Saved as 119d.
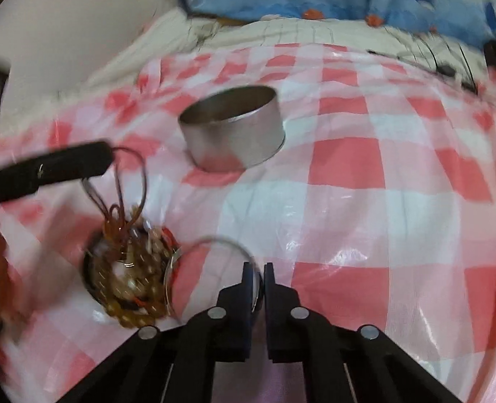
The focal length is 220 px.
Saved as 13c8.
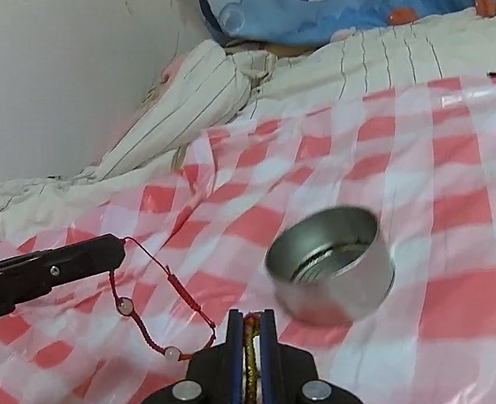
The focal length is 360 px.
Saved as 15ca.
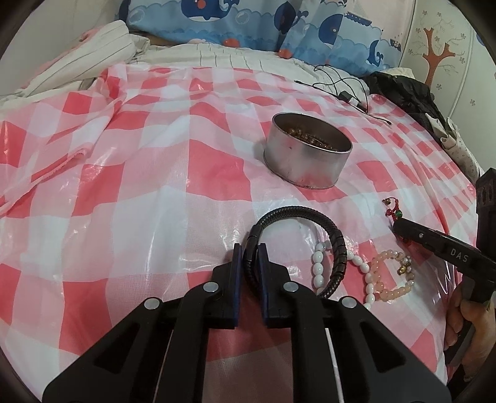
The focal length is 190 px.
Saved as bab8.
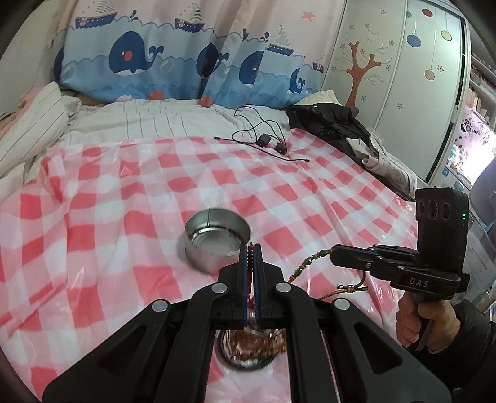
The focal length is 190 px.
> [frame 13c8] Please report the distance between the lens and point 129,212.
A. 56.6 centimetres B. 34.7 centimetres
A. 56.6 centimetres
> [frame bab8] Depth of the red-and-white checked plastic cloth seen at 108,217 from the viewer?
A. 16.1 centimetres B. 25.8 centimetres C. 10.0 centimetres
B. 25.8 centimetres
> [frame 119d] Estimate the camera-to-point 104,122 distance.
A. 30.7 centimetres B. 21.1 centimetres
A. 30.7 centimetres
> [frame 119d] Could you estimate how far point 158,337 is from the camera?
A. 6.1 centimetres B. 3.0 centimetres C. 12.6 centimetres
A. 6.1 centimetres
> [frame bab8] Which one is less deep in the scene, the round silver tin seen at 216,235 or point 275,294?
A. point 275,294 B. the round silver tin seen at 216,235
A. point 275,294
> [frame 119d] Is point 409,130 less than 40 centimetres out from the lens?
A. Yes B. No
A. Yes
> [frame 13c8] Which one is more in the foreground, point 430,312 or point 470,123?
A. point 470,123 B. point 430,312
B. point 430,312
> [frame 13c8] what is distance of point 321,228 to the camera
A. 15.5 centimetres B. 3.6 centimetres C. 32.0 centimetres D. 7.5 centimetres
C. 32.0 centimetres
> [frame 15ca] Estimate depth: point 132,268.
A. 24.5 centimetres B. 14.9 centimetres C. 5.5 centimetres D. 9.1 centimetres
D. 9.1 centimetres
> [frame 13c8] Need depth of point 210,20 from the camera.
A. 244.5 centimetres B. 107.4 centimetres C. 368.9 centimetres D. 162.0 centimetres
B. 107.4 centimetres
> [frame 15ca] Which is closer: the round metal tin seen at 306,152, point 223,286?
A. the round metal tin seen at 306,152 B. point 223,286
B. point 223,286
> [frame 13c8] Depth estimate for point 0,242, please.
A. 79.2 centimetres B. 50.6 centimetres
B. 50.6 centimetres
